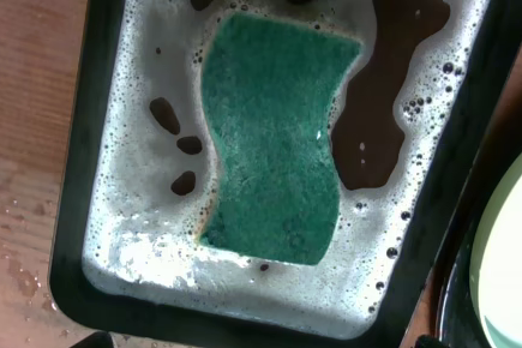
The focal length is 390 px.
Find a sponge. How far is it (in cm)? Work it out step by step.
Position in the image: (273, 137)
Edge pixels: (255, 256), (285, 23)
Apparent size = √((285 - 255)² + (256 - 23)²) = 235 px
Real size ≈ 12.6 cm
Distance from the camera = focal length × real size / apparent size = 390 × 12.6 / 235 = 20.9 cm
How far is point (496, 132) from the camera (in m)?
0.229
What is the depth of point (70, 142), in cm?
17.3
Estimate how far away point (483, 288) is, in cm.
22.3
